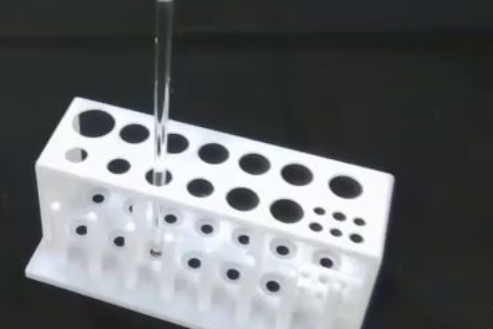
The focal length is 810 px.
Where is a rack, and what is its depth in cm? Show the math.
Position in the image: (214, 236)
Edges: (35, 170), (376, 279)
Size in the image = sqrt((376 - 35)^2 + (279 - 170)^2) = 358 px
Real size: about 22.9 cm
Distance from the camera = focal length * real size / size in the image = 810 * 22.9 / 358 = 51.8 cm
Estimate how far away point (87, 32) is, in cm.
79.4
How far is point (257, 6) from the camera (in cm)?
82.3
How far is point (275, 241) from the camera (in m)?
0.52
